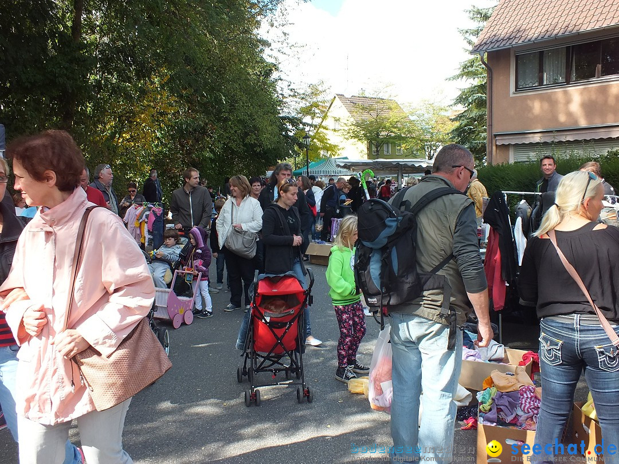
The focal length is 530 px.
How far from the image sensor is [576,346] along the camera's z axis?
9.70ft

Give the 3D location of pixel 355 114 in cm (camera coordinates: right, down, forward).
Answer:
(403, -1043, 4691)

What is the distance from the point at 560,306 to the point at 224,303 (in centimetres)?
610

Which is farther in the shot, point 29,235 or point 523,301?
point 523,301

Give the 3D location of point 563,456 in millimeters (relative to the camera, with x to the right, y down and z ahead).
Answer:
(1650, 1459, 3445)

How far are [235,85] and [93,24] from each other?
6.06m

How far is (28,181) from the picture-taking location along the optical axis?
221 centimetres

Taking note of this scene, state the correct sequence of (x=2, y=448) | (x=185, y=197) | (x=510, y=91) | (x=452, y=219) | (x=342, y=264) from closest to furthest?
1. (x=452, y=219)
2. (x=2, y=448)
3. (x=342, y=264)
4. (x=185, y=197)
5. (x=510, y=91)

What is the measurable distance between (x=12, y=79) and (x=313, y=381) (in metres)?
9.53

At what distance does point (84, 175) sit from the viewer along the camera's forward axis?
2.51 m

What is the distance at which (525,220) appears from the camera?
566 cm

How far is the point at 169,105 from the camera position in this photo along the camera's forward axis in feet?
63.9

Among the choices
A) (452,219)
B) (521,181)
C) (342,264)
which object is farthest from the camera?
(521,181)

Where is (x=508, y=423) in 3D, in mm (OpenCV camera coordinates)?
(1415, 1366, 3775)

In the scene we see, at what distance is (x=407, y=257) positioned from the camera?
3.08 metres

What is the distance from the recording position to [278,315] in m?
4.61

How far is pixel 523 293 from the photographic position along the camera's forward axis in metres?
3.33

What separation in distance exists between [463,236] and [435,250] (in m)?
0.20

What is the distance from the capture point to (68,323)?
223 centimetres

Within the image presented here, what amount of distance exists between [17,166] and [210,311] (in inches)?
224

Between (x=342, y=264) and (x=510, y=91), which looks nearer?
(x=342, y=264)

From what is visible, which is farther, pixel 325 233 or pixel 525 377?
pixel 325 233

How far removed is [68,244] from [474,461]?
297 cm
